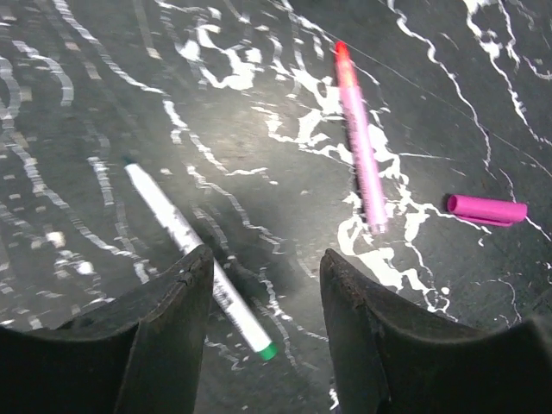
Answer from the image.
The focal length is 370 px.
If the magenta cap @ (479,210) were dragged vertically to the bottom of the photo, would the bottom-right quarter contain it?
Yes
Starting at the middle of the photo, does the path to the magenta cap @ (479,210) head towards or away from the left border?
Away from
